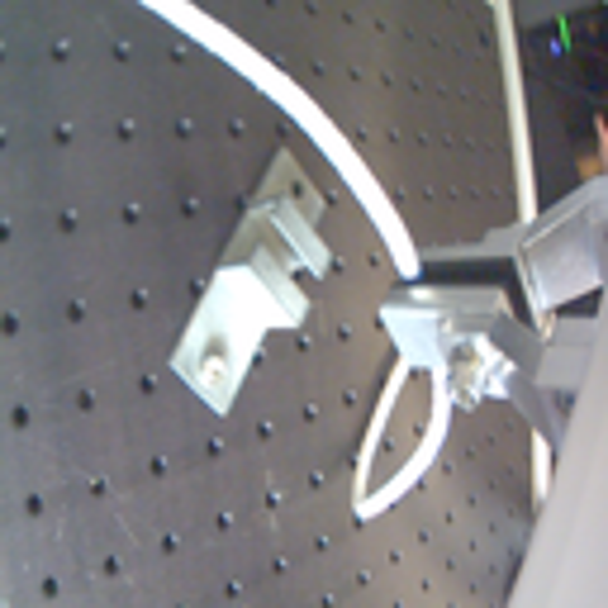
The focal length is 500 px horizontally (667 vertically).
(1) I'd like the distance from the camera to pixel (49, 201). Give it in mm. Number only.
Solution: 165
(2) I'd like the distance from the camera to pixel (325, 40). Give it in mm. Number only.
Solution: 245
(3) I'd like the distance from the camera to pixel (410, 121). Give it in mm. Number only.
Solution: 281
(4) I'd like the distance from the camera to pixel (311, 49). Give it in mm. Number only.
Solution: 239
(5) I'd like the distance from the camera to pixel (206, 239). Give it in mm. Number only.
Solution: 203
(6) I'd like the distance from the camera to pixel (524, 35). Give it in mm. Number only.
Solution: 387
